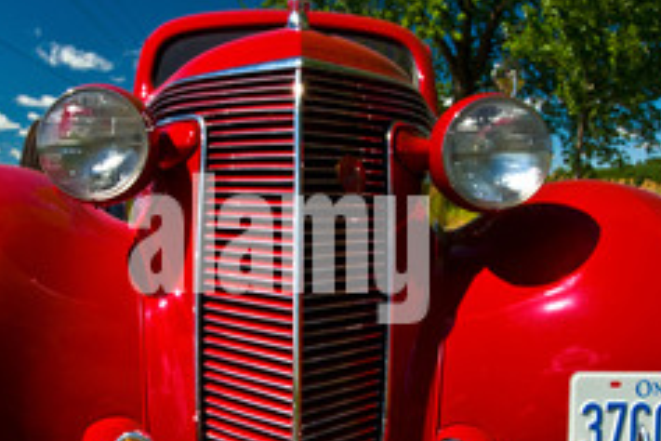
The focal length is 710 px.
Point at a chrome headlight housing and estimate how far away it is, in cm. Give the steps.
Pixel: (96, 143)
Edge pixels: (51, 107), (146, 182)
Apparent size = √((146 - 51)² + (182 - 107)²) = 121 px
Real size ≈ 20.4 cm
Distance = focal length · real size / apparent size = 710 · 20.4 / 121 = 119.7 cm
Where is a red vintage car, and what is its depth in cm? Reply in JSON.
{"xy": [288, 353], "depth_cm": 115.1}
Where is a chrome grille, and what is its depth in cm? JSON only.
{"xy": [288, 327], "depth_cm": 115.6}
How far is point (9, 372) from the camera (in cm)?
119.6
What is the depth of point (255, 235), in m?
1.197
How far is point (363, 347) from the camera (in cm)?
121.8
